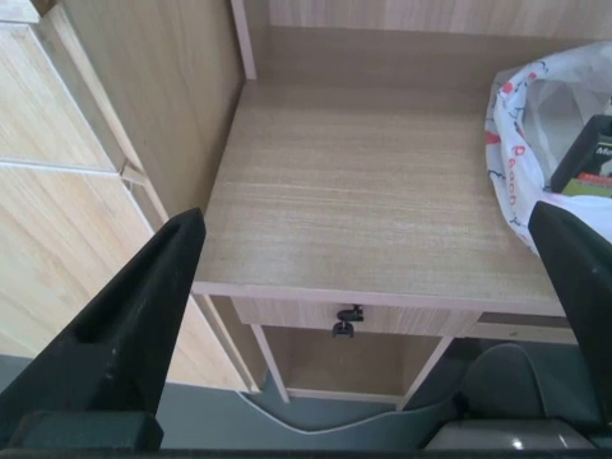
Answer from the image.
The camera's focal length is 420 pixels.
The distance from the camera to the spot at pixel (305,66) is 0.622m.
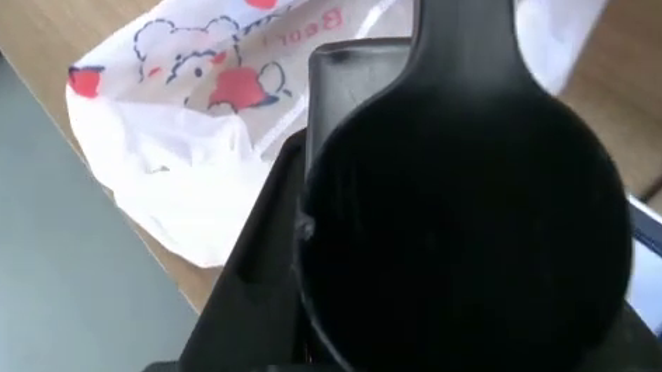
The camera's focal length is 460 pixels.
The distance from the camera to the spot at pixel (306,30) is 0.349m.
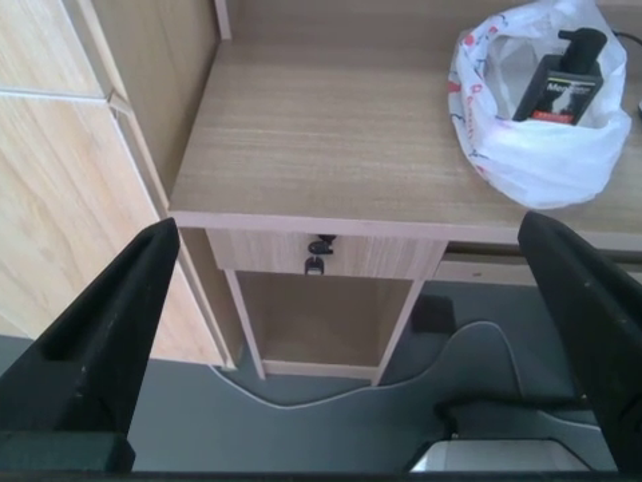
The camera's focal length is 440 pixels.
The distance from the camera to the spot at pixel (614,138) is 0.435m.
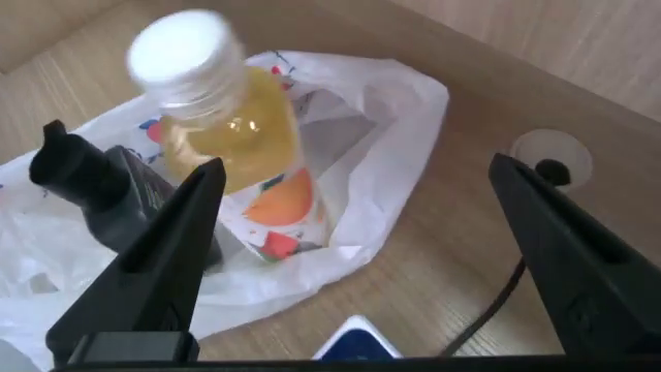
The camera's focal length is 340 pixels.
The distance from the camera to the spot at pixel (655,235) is 0.226m.
